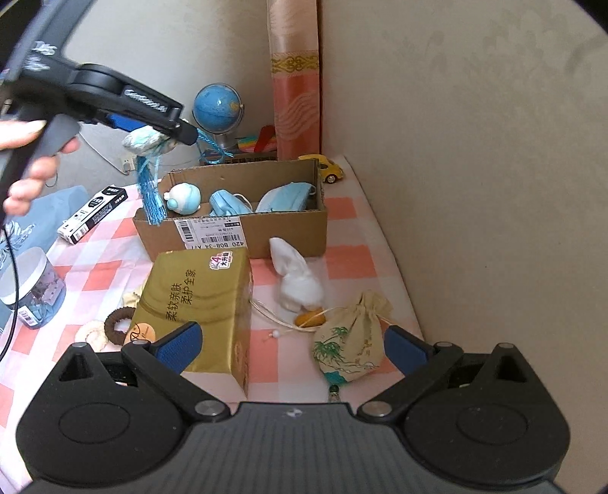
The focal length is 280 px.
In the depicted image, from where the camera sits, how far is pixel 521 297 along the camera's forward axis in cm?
12.2

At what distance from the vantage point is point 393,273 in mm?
311

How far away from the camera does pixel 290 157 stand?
0.893 meters

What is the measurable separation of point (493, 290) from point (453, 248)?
58mm

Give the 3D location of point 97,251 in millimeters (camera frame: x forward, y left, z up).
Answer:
(370, 313, 14)

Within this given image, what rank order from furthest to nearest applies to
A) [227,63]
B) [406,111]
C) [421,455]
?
[227,63] → [406,111] → [421,455]

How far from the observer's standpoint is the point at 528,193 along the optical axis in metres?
0.112

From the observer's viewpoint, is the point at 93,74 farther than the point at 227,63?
No

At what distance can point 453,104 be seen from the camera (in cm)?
16.8

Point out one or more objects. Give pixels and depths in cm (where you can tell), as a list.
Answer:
- black-and-white carton [93, 212]: 42.2 cm
- white lid [28, 288]
- yellow toy car [328, 169]: 45.7 cm
- globe [218, 108]: 95.5 cm
- beige drawstring pouch [353, 342]: 22.7 cm
- gold tissue pack [198, 296]: 22.0 cm

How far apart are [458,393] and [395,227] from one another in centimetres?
29.1

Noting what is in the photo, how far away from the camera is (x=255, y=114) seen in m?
1.171

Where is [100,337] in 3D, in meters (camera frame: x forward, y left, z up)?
(0.241, 0.206, -0.082)

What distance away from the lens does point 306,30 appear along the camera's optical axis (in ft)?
2.046

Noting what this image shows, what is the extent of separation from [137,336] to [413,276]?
26.7 cm

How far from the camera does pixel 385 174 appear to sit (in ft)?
1.127

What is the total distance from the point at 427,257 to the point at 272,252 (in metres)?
0.156

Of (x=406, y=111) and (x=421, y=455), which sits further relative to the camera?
(x=406, y=111)
